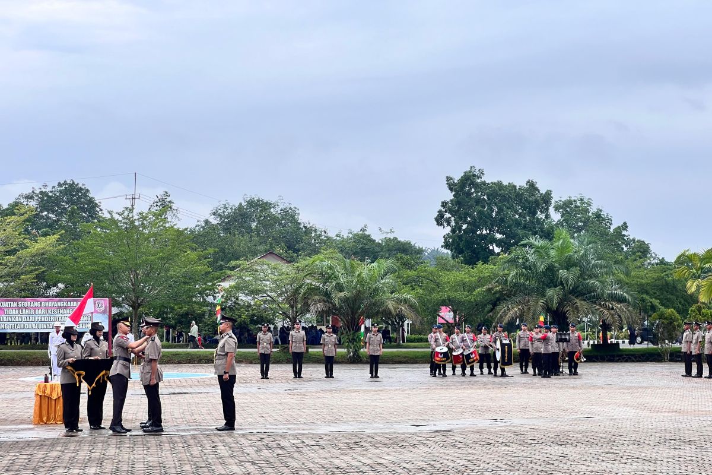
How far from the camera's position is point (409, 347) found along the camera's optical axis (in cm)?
4903

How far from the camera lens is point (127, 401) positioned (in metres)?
18.7

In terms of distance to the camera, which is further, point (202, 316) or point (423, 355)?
point (202, 316)

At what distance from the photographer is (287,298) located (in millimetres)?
43406

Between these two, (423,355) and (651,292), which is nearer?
(423,355)

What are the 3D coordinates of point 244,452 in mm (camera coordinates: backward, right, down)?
(-10945, -1435, 2752)

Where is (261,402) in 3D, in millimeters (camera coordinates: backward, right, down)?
(-18438, -2032, 3571)

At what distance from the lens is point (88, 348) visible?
1376cm

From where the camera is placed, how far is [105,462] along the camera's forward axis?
33.6ft

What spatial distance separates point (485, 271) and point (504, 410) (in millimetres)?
28609

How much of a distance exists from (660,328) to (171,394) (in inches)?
976

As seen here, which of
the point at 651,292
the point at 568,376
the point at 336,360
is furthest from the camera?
the point at 651,292

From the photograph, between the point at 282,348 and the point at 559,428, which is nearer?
the point at 559,428

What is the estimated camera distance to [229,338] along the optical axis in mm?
14023

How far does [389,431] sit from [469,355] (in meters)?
16.5

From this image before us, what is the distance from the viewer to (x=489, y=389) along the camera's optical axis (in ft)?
73.1

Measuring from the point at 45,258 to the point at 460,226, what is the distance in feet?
116

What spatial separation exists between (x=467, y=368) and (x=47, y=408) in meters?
22.3

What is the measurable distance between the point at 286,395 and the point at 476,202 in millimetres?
51711

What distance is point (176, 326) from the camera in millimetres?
48156

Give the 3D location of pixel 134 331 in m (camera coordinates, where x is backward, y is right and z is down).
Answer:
(-40.97, -10.61, 4.52)

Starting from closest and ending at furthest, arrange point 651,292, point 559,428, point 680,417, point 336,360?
point 559,428, point 680,417, point 336,360, point 651,292

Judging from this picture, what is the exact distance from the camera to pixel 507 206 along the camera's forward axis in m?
69.8
